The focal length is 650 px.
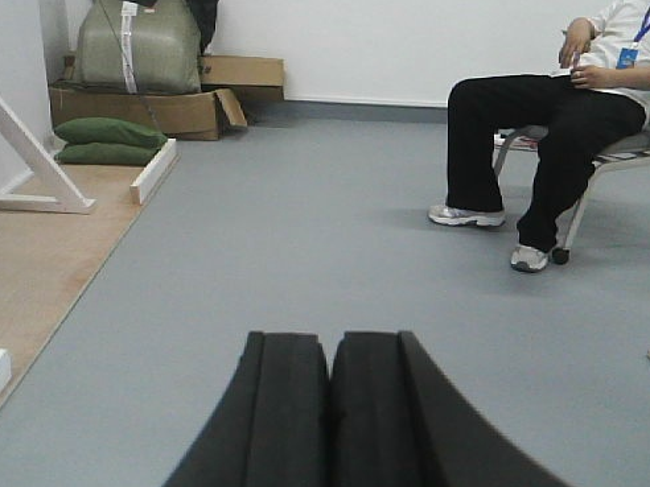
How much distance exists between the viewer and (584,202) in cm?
219.1

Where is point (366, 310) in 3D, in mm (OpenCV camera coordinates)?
(123, 198, 1938)

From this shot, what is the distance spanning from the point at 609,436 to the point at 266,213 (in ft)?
4.86

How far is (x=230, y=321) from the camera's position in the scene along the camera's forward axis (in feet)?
6.08

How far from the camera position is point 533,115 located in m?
2.27

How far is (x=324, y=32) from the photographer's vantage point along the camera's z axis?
3.71 meters

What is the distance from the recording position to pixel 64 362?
1647 mm

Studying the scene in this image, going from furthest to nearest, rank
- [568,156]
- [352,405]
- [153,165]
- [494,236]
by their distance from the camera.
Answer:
[153,165] > [494,236] > [568,156] > [352,405]

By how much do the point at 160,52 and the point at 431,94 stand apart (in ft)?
5.20

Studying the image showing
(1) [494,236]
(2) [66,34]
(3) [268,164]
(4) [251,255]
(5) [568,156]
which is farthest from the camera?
(2) [66,34]

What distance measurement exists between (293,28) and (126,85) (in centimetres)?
104.2

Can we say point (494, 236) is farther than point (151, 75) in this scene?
No

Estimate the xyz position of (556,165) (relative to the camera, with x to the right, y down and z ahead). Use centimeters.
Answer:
(72.9, -24.6, 205.0)

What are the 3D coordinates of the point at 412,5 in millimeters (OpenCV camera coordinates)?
(496, -1344, 3630)

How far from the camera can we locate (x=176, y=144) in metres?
3.32

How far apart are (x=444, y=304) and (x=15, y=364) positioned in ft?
3.85

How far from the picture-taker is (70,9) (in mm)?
3694

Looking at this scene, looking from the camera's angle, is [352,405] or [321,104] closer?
[352,405]

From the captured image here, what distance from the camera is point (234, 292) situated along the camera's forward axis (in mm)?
1997

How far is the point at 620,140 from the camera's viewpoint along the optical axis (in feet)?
7.23

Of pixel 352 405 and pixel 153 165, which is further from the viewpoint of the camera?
pixel 153 165

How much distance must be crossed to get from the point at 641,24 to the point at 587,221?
77.6 cm

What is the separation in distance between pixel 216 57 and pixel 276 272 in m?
1.87
